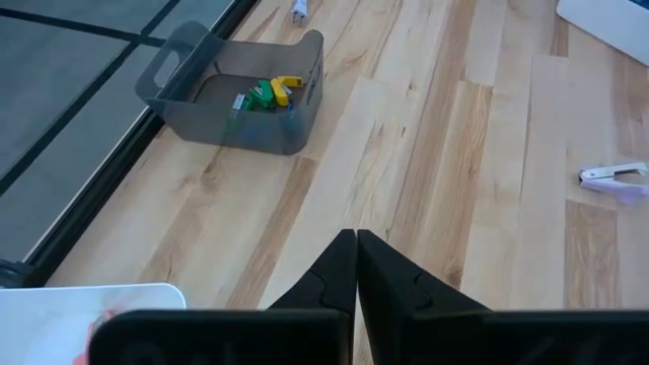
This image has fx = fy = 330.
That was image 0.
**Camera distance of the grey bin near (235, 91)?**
46.1 cm.

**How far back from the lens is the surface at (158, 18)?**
207.9 cm.

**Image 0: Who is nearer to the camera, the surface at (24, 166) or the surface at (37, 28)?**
The surface at (24, 166) is nearer the lens.

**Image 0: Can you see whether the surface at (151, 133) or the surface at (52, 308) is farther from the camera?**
The farther one is the surface at (151, 133).

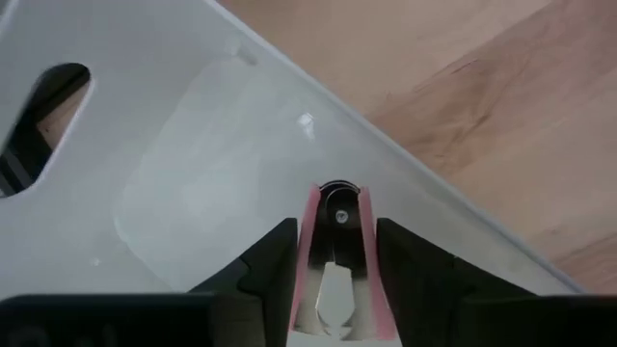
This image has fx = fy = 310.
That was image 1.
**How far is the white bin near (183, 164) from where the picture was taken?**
The camera is 15.7 cm from the white bin near (183, 164).

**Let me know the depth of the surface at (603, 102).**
Estimated at 13.1 cm.

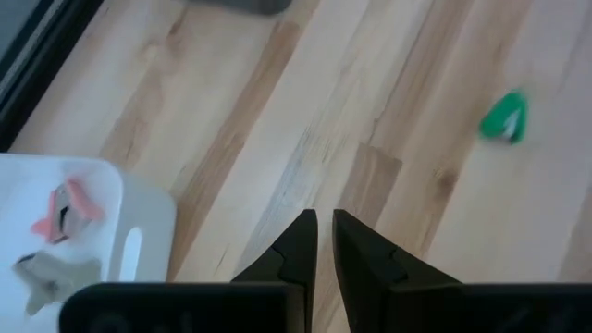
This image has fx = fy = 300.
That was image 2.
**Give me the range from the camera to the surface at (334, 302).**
About 23.2 cm from the camera.

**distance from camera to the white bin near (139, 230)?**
The depth is 20.8 cm.

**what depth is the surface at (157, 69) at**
The depth is 29.8 cm.

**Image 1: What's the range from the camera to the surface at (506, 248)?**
14.5 cm or so.

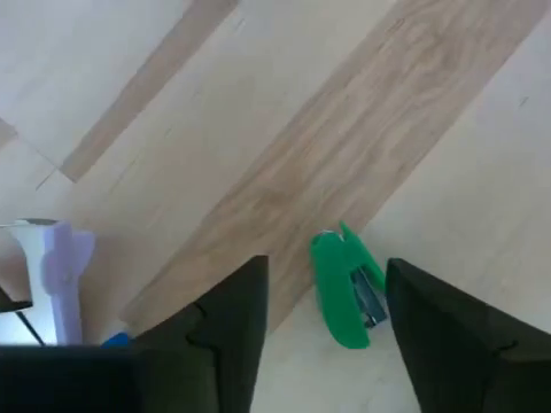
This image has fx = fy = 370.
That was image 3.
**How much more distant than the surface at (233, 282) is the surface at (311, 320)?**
My estimate is 4.9 cm.

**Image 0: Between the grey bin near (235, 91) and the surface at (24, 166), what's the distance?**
That's roughly 171.3 cm.

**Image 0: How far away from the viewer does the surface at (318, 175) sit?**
The camera is 38.2 cm from the surface at (318, 175).

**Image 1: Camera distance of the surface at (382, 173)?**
Roughly 14.8 cm from the viewpoint.

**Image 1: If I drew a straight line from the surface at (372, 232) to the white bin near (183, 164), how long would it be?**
It comes to 10.4 cm.

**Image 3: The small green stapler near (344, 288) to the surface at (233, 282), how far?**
It comes to 6.0 cm.

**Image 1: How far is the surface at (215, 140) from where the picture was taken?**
15.4 cm, roughly.

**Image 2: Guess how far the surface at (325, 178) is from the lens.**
Close to 25.3 cm.

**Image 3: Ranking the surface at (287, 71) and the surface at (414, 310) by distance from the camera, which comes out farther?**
The surface at (287, 71) sits farther back.

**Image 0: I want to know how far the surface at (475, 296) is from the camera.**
30.1 cm or so.

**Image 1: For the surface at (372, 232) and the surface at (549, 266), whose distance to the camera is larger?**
Probably the surface at (549, 266).

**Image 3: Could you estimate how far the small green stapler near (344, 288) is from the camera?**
I'd estimate 13.3 cm.

